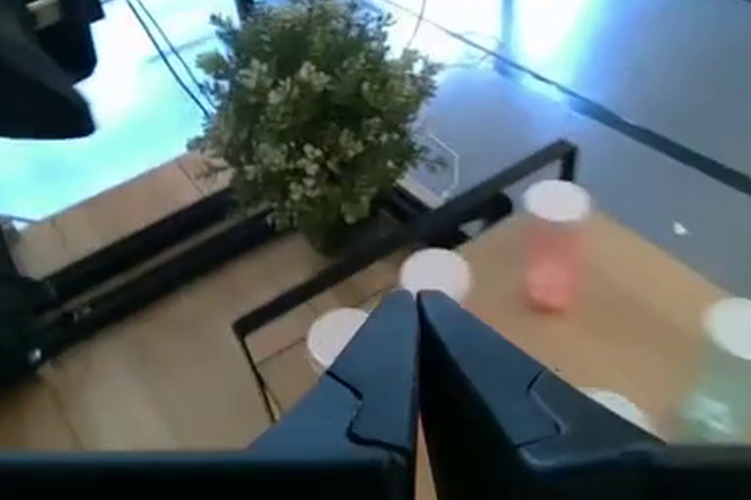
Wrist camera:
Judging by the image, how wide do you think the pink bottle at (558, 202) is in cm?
2.2
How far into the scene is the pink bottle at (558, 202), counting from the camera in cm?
26.6
